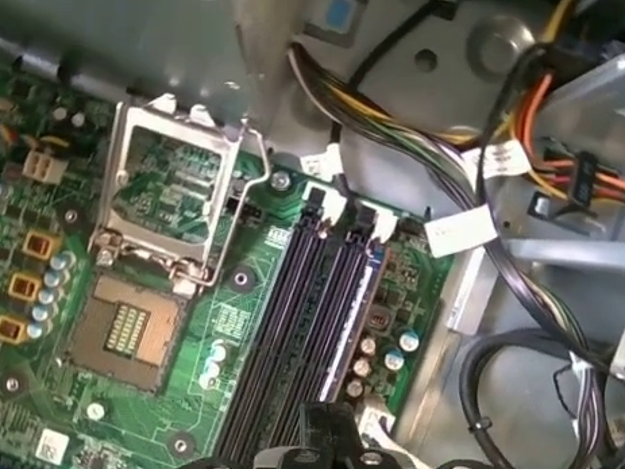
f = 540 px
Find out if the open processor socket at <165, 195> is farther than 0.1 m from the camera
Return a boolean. true
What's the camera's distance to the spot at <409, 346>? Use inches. around 8.5 in
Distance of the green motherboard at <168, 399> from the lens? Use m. around 0.220 m
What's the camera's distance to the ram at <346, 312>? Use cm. around 21.7 cm
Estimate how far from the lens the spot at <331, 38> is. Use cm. around 23.2 cm
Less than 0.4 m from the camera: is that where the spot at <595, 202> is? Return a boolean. true
